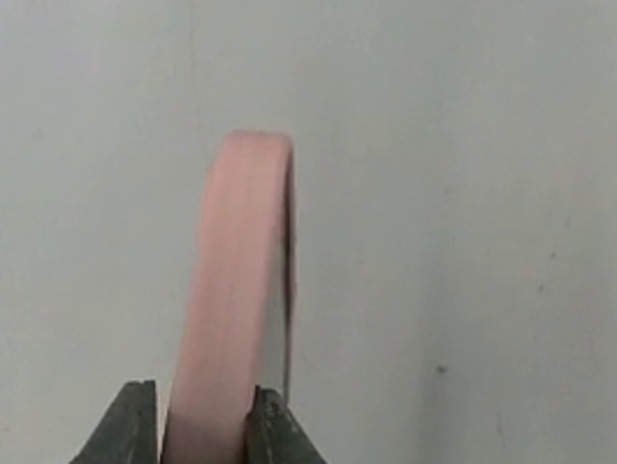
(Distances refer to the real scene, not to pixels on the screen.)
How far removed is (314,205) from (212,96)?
9.6cm

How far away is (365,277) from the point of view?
0.45m

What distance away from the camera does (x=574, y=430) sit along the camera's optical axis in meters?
0.39

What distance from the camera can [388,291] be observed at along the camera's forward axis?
444 millimetres

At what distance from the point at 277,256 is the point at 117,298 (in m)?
0.38

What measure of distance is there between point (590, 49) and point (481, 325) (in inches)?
5.41

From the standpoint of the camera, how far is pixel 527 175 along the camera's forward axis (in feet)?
1.42

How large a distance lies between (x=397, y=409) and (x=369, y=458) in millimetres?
26

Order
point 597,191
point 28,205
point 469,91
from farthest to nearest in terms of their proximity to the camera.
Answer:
point 28,205 → point 469,91 → point 597,191

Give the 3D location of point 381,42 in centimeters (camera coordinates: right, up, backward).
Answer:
(3.6, 9.7, -48.4)

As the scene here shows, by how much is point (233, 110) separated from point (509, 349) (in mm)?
201

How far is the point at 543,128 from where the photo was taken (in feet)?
1.44

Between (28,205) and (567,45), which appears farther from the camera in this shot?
(28,205)

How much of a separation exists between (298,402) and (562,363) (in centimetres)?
12.5

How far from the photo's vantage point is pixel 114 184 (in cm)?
52.6

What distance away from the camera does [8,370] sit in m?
0.52

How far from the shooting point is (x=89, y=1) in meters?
0.57

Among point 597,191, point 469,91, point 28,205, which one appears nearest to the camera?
point 597,191

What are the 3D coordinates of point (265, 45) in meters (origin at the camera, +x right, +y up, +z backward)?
(-0.025, 0.102, -0.512)

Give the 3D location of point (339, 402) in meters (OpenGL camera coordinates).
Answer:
(0.015, -0.082, -0.437)

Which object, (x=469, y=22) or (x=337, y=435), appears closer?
(x=337, y=435)

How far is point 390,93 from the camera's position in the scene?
47.4cm
